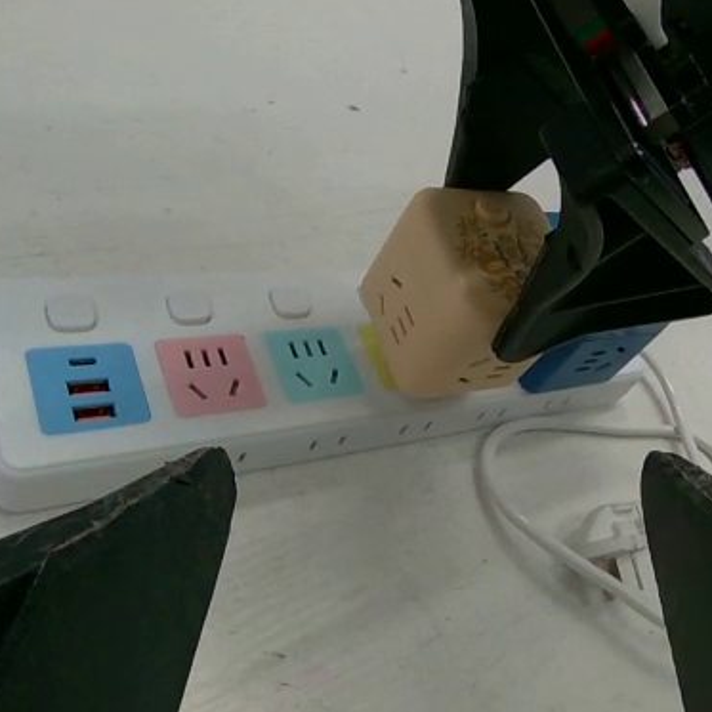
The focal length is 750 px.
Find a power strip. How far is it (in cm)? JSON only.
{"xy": [104, 376], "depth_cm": 25.8}
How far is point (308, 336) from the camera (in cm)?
30.9
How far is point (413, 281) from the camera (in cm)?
26.4
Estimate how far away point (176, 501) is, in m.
0.123
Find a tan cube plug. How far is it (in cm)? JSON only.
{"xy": [443, 281], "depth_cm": 24.9}
